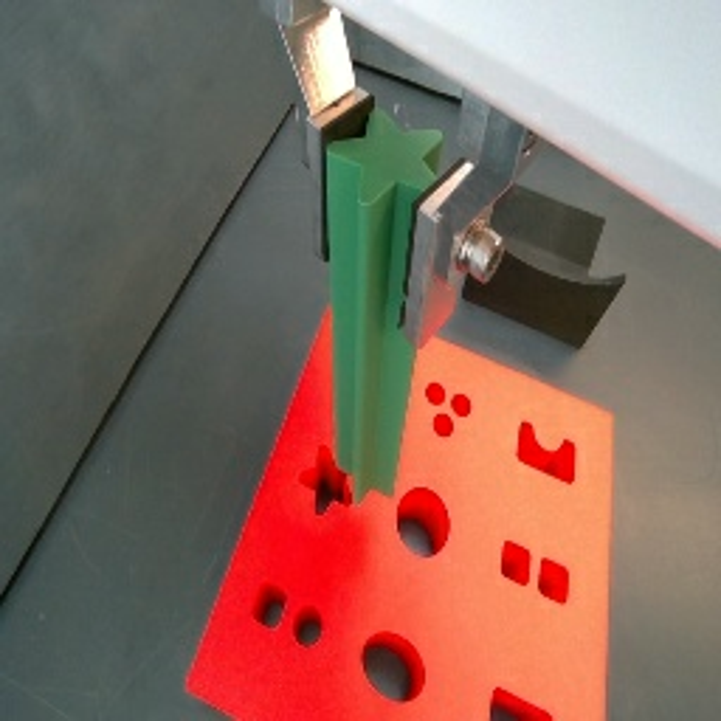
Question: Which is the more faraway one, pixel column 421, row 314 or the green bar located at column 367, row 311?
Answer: the green bar located at column 367, row 311

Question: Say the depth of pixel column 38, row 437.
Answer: 31.6 cm

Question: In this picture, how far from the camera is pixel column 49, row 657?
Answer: 28.6 cm

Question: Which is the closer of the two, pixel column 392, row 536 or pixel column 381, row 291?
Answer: pixel column 381, row 291

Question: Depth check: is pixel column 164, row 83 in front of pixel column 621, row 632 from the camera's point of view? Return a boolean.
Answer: false

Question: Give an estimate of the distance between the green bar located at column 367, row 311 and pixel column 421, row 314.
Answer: 2.5 cm

